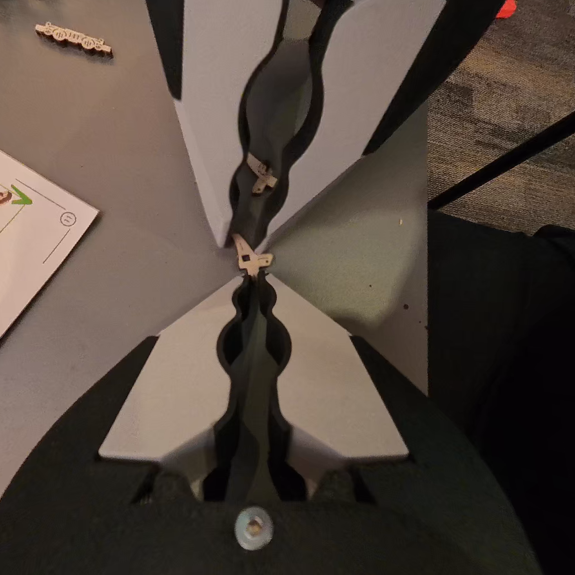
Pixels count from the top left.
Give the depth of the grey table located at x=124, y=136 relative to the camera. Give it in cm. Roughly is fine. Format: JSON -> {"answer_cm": 15}
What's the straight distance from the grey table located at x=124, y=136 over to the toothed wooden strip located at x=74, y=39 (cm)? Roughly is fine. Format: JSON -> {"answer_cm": 5}
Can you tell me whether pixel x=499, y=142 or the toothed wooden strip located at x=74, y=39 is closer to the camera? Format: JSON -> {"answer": "toothed wooden strip located at x=74, y=39"}
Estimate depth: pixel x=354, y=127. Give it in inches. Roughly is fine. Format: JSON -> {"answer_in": 4}
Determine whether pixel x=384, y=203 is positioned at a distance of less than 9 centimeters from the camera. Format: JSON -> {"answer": false}
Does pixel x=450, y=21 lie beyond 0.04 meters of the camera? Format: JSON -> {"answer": true}
